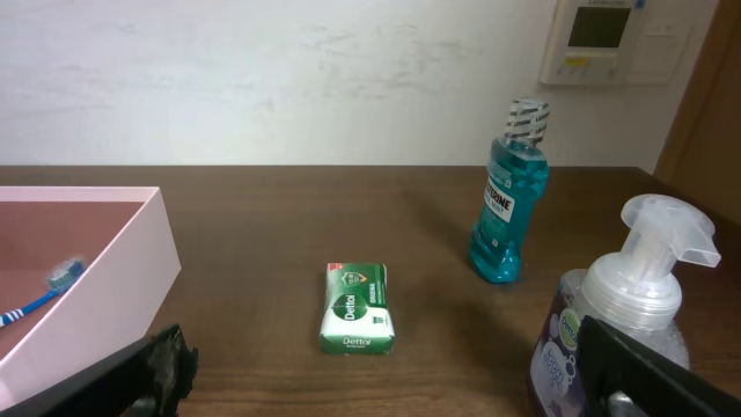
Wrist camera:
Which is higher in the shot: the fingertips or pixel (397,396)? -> The fingertips
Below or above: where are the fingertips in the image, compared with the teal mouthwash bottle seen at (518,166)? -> Below
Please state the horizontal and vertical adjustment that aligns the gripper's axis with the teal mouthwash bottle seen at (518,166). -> Right: 13.0 cm, down: 3.2 cm
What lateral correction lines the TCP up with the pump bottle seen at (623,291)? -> Right: 13.3 cm
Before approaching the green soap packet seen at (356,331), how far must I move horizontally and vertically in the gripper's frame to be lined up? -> Left: 0.9 cm, down: 13.3 cm
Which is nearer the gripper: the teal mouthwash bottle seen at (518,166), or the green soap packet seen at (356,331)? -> The green soap packet
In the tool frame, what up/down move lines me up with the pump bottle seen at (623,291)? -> Down: 4.9 cm
